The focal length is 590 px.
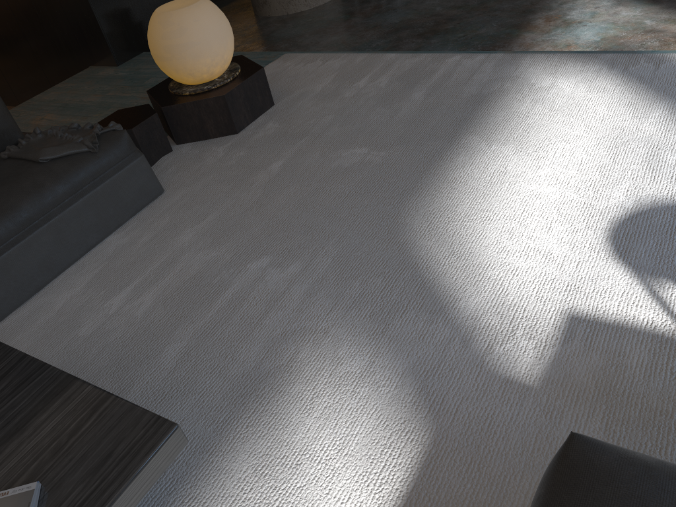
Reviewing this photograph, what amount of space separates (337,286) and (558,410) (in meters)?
0.84

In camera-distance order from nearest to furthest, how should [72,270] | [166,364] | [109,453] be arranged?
[109,453], [166,364], [72,270]

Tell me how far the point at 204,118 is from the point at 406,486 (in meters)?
2.36

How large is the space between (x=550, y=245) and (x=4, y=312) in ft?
6.75

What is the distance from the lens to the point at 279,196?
260 cm

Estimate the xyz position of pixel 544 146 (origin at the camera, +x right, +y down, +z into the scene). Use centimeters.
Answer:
(87, -45, 247)

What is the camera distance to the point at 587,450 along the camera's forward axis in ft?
3.29

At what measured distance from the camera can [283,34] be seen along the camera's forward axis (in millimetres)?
6123

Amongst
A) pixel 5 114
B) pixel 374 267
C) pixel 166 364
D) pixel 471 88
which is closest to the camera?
pixel 166 364

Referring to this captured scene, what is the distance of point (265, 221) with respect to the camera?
8.09 feet

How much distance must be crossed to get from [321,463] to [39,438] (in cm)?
67

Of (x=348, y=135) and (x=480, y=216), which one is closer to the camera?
(x=480, y=216)

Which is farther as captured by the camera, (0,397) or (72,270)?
(72,270)

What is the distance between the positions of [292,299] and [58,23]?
13.5ft

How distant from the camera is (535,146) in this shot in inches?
97.9

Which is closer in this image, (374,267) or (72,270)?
(374,267)

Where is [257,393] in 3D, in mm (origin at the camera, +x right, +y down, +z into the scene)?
(-240, 414, 1734)

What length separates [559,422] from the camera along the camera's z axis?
4.76 ft

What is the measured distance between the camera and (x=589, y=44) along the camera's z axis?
170 inches

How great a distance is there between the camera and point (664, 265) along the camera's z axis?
5.89ft

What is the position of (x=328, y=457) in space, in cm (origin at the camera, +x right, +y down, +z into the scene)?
(-2, 53, 151)

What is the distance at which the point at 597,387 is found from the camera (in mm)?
1511

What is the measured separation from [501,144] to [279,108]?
54.6 inches
